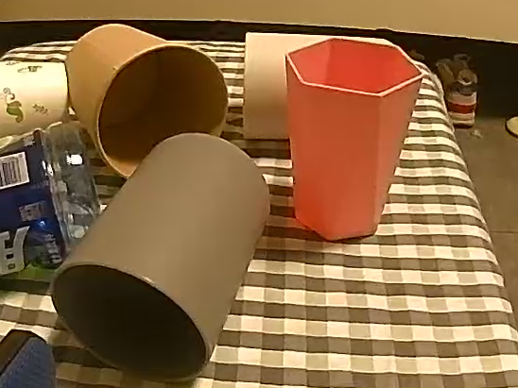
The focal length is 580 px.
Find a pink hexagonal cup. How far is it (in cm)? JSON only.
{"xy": [334, 134], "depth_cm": 27.9}
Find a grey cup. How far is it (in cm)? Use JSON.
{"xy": [155, 275], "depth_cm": 20.4}
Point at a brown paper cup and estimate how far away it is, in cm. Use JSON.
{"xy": [139, 92], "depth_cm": 40.3}
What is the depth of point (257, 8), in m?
1.232
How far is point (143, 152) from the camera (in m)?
0.376
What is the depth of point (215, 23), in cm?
130.4
